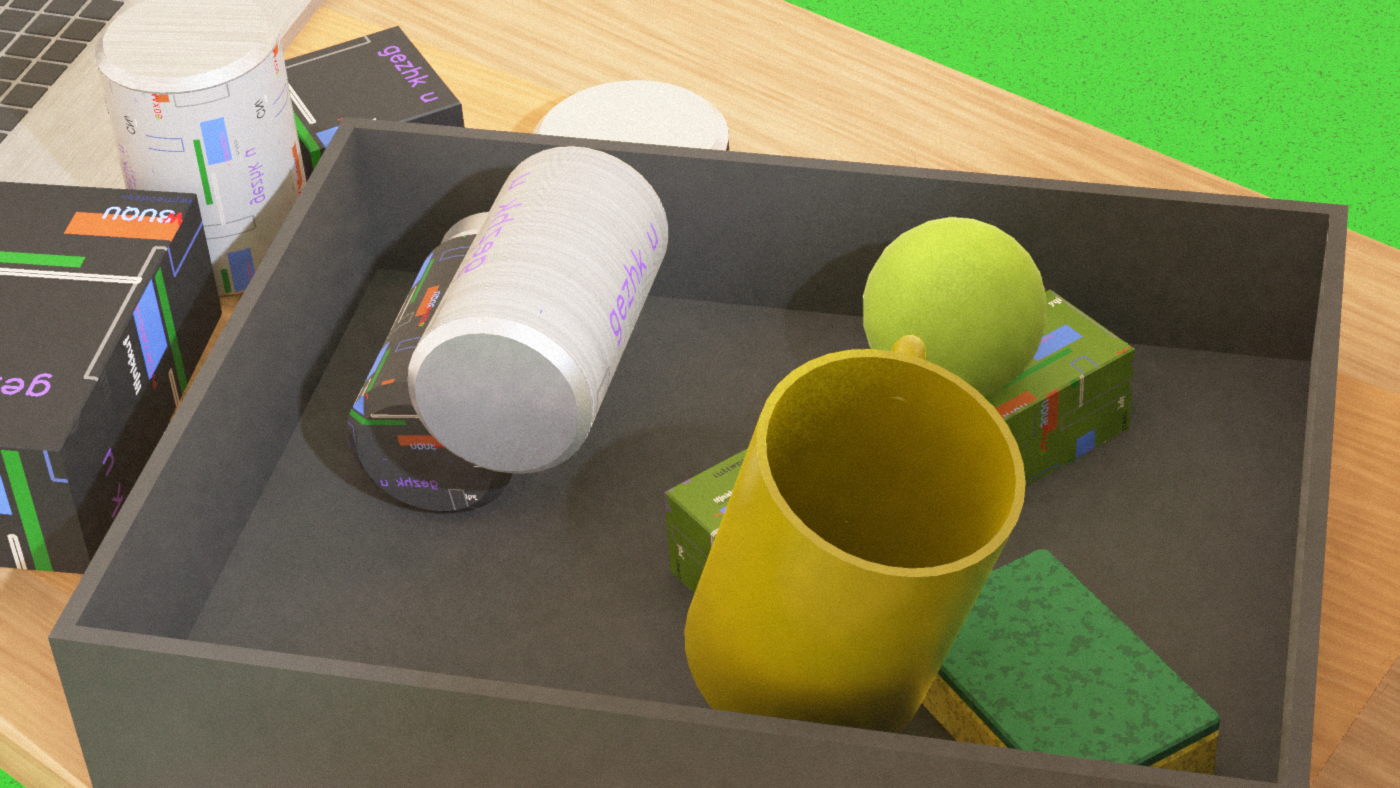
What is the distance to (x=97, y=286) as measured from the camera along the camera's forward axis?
3.341ft

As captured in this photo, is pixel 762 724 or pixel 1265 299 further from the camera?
pixel 1265 299

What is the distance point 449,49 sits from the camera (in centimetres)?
125.2

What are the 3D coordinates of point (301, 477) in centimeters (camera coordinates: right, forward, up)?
(-15.3, 101.8, -3.2)

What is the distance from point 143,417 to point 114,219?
85 millimetres

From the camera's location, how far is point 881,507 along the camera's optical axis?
2.872 ft

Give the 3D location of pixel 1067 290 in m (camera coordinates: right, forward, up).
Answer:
(0.145, 1.044, 0.041)

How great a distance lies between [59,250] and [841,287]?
310 mm

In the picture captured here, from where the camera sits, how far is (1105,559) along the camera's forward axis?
96.1cm

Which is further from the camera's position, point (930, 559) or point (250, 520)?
point (250, 520)

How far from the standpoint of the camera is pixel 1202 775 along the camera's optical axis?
0.79 m

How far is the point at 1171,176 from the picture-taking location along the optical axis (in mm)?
1145

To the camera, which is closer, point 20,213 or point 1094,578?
point 1094,578

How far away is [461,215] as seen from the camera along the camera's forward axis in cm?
108.8

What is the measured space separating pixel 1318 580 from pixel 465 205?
403mm

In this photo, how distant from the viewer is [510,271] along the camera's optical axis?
0.91m
